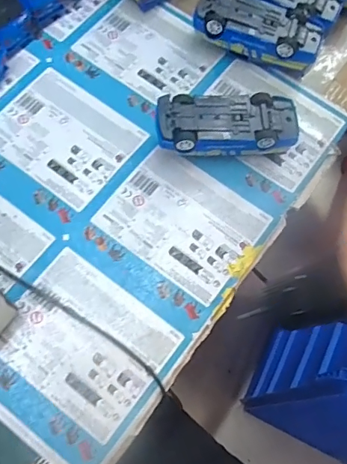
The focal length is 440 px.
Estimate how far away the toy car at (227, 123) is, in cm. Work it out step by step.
Opposite edges: (156, 126), (298, 122)
True size ≈ 13.5 cm
Size in pixels = sqrt((298 - 156)^2 + (126 - 122)^2) = 142 px
Distance = focal length * true size / size in pixels = 440 * 13.5 / 142 = 41.8 cm
